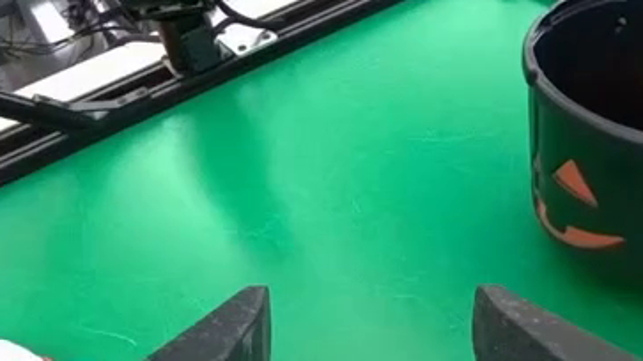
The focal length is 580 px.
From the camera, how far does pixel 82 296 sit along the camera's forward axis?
0.430 meters

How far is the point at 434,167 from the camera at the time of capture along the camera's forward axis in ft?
1.534

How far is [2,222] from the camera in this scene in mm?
515

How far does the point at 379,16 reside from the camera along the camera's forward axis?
673 millimetres

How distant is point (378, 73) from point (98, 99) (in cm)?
30.0

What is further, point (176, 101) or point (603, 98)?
point (176, 101)

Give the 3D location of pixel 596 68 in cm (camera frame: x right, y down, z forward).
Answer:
(18.2, -7.4, 38.5)

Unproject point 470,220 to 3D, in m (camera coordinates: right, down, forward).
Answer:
(0.108, 0.029, 0.418)

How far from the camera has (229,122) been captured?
56.9 cm

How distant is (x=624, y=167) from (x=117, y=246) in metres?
0.369

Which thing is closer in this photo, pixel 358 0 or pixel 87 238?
pixel 87 238

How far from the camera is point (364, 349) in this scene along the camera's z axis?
354mm

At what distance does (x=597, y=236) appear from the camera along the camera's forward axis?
0.316 metres

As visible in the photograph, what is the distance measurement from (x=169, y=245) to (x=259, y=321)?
1.256ft

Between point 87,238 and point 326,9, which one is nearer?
point 87,238

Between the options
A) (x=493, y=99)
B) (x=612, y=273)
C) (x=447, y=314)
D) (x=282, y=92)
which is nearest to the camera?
(x=612, y=273)

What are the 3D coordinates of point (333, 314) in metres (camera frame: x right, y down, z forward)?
(0.008, 0.089, 0.378)

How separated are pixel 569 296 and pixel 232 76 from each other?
1.362 ft

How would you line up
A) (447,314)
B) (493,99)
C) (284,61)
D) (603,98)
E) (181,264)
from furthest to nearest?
1. (284,61)
2. (493,99)
3. (181,264)
4. (603,98)
5. (447,314)

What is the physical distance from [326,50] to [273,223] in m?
0.259

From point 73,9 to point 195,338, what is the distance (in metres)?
3.003

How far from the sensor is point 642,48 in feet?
1.247

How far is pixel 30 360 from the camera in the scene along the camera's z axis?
37.4 centimetres
